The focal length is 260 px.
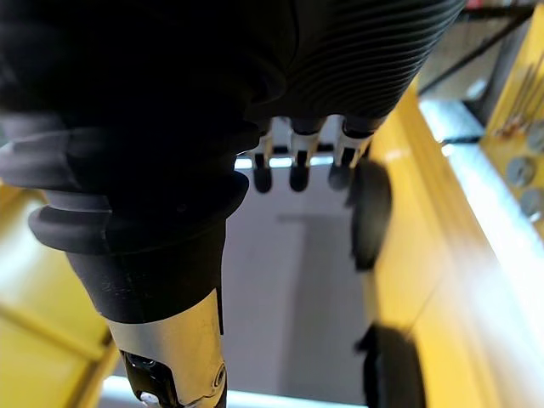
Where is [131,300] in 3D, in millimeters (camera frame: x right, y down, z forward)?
(-34, 21, 64)

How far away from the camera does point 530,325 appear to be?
0.256 meters

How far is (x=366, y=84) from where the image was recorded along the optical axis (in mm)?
84

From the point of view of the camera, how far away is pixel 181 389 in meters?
0.083

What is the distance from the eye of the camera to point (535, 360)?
23.5cm

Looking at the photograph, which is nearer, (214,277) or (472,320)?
(214,277)

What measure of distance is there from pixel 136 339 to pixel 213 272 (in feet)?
0.091

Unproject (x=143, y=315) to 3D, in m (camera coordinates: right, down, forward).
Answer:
(-0.032, 0.026, 0.067)

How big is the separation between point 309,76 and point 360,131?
0.057m

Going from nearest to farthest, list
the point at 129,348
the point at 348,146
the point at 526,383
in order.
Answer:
1. the point at 129,348
2. the point at 348,146
3. the point at 526,383

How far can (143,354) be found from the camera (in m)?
0.074

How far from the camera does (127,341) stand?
0.072 meters

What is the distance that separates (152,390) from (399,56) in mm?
124

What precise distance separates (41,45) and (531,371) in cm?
37.6

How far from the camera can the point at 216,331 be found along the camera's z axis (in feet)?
0.284

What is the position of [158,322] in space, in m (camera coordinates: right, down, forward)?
(-0.029, 0.029, 0.069)

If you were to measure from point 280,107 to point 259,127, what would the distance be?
0.061ft

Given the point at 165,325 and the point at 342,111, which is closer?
the point at 165,325

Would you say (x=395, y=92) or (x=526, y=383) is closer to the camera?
(x=395, y=92)

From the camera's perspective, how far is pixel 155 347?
73mm

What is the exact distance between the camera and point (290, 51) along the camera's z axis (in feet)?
0.208

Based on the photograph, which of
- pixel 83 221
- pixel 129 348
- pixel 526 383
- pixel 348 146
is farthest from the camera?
pixel 526 383

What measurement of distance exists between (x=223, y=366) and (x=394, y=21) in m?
0.121
